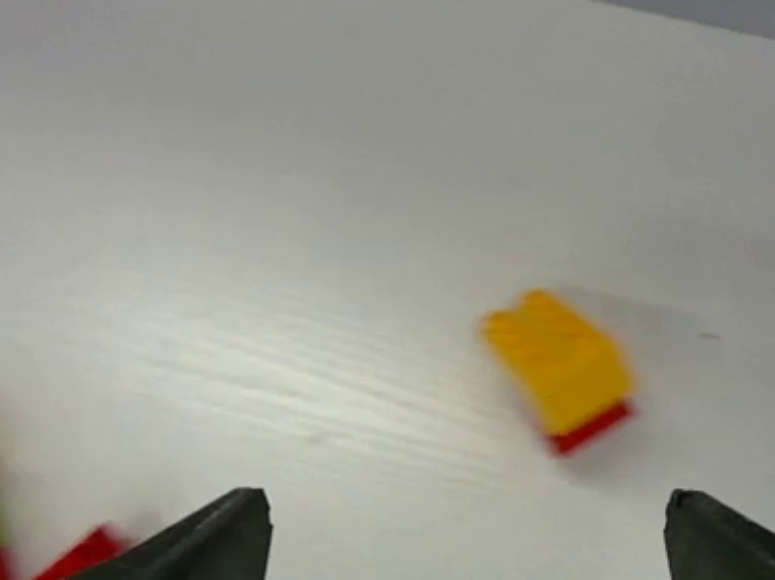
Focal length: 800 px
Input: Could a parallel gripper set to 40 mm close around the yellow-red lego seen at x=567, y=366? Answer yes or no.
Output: Yes.
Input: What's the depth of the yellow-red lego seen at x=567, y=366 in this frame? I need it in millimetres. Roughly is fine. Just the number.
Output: 248
